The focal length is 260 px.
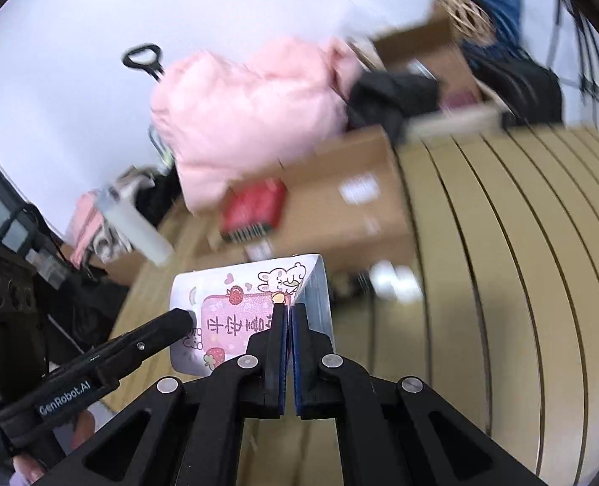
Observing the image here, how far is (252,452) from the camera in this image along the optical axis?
204 millimetres

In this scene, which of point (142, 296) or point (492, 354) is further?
point (142, 296)

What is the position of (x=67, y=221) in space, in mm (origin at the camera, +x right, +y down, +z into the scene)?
(-1492, -143, 1162)

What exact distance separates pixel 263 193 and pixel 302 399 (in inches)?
15.89

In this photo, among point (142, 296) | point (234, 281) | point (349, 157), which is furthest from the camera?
point (142, 296)

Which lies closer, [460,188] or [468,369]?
[468,369]

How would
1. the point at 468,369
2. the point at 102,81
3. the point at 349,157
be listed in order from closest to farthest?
the point at 468,369 < the point at 349,157 < the point at 102,81

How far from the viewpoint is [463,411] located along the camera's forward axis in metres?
0.15

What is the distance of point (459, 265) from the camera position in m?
0.24

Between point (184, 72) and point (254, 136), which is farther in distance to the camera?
point (184, 72)

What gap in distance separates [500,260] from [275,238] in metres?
0.32

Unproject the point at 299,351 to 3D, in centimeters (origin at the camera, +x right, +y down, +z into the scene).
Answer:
(0.0, 3.9, 8.7)

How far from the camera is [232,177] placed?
0.49 m

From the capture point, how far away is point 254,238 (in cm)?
42.7

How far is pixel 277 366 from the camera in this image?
0.257 feet

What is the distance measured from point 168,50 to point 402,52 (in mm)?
833

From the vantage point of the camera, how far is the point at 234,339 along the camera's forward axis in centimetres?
14.0

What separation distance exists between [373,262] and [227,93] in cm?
44.1

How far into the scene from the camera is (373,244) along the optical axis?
252 millimetres

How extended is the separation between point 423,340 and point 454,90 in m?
0.54

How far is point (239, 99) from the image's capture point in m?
0.43

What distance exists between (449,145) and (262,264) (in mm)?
400

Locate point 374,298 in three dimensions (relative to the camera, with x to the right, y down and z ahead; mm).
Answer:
(83, 60, 271)
